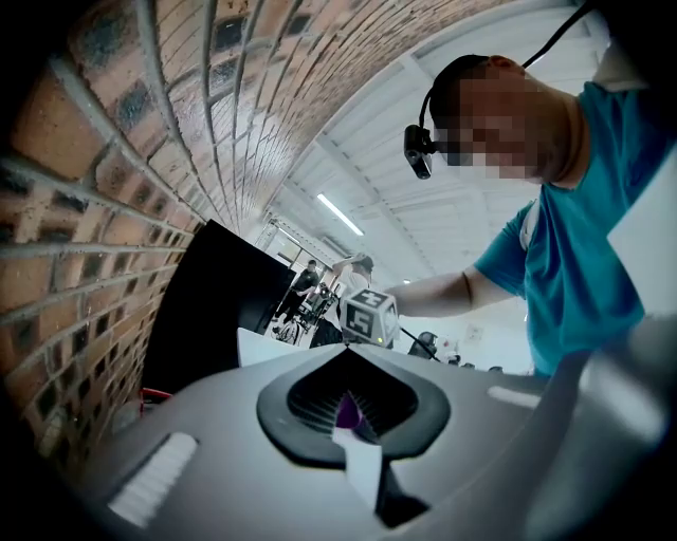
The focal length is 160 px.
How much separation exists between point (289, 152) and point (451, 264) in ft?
12.165

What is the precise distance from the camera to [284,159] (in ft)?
3.496

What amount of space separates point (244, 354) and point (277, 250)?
18.708 ft

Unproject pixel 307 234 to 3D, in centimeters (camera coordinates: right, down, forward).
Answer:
(-120.9, -114.9, 533.2)

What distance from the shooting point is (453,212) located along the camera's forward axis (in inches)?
81.81

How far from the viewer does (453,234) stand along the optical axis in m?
2.442

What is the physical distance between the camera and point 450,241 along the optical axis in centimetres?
264.6

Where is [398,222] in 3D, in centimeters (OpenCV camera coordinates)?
(106.3, -86.7, 291.5)

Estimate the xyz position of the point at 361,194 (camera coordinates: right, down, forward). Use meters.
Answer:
(0.340, -1.339, 2.784)

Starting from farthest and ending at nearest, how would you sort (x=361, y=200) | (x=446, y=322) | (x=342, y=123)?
(x=446, y=322)
(x=361, y=200)
(x=342, y=123)

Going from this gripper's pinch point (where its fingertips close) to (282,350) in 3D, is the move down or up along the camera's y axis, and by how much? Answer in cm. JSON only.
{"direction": "down", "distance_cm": 27.5}

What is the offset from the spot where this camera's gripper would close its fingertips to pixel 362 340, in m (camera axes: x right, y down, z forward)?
(0.025, 0.071, 0.146)

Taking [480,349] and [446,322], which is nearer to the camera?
[480,349]

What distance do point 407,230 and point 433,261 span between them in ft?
3.745

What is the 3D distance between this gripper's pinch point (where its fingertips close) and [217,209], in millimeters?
718

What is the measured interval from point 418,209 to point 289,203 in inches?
136.43

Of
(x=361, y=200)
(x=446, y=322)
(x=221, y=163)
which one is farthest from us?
(x=446, y=322)

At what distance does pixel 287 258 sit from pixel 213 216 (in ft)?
17.521

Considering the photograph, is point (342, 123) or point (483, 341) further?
point (483, 341)

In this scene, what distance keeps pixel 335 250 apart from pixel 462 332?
14.877 ft

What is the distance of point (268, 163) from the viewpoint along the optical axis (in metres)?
0.744

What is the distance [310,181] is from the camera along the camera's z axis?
304.8cm

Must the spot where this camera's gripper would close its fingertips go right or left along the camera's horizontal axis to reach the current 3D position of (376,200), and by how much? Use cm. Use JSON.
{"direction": "right", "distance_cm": 55.4}

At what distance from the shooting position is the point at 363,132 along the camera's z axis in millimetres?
1658

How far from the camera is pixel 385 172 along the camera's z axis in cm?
209.5

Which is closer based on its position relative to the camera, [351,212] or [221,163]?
[221,163]

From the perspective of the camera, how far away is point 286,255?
5.654m
